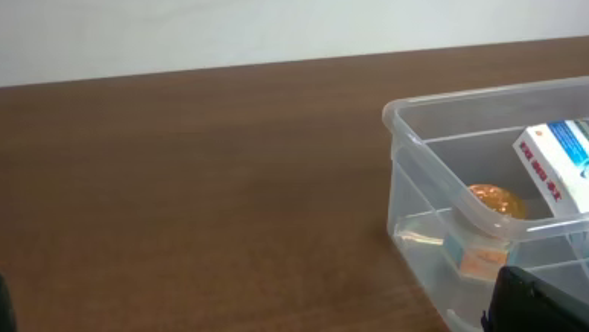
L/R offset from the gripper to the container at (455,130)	right 0.137 m
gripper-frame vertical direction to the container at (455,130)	down
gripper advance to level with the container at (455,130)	0.230 m
